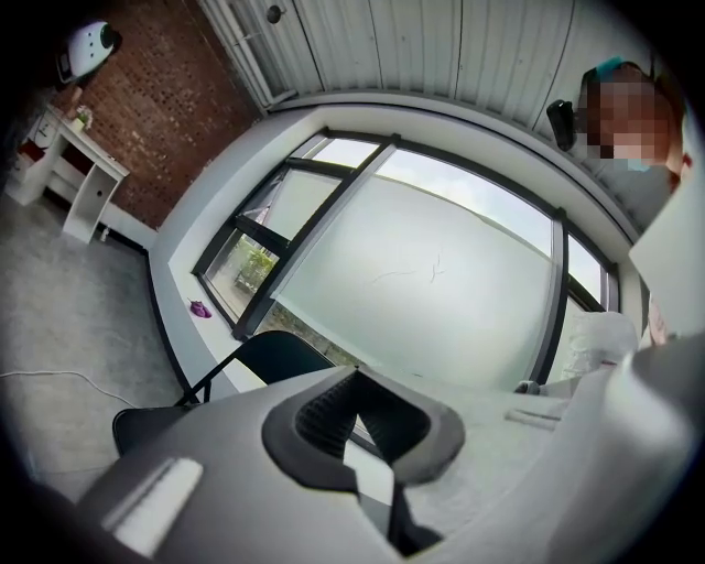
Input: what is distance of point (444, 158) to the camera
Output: Approx. 112.4 centimetres
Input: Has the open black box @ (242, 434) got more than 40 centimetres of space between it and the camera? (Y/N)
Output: This image doesn't seem to have an open black box in it.
